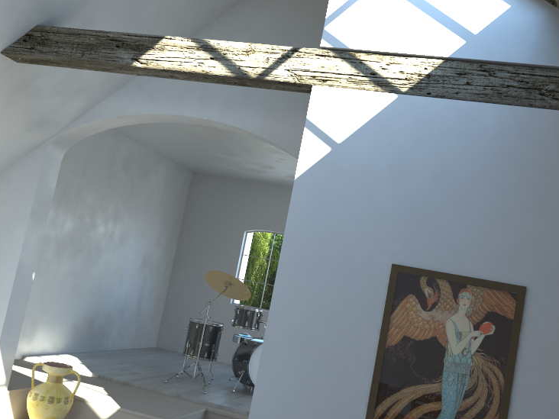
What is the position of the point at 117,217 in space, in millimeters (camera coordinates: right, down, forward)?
(-2234, 115, 9410)

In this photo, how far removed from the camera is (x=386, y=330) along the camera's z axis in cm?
379

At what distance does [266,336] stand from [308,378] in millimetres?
346

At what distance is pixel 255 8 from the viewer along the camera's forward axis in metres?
5.80

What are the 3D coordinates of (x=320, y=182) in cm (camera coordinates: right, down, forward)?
(25, -16, 405)

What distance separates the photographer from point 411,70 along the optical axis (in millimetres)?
4023

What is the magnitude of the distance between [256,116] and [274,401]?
2.55 meters

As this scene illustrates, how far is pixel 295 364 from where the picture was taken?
154 inches

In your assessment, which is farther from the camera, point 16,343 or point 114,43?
point 16,343

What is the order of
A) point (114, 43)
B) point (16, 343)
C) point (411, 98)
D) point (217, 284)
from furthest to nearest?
point (217, 284) → point (16, 343) → point (114, 43) → point (411, 98)

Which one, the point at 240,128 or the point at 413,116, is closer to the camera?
the point at 413,116

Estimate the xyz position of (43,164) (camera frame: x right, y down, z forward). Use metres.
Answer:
(-2.12, -0.41, 6.16)

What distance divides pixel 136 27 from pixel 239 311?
4034 millimetres

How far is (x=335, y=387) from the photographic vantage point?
3.83m

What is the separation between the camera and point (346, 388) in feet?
12.5

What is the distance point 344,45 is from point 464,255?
57.9 inches

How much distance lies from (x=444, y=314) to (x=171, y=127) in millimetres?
5137

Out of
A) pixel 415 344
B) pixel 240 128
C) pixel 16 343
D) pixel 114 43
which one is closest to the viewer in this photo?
pixel 415 344

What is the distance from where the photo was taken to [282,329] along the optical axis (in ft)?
13.0

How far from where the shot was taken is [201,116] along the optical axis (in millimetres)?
5775

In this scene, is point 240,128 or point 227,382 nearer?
point 240,128

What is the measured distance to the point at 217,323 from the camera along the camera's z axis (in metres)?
8.52

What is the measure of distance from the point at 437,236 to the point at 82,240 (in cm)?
596
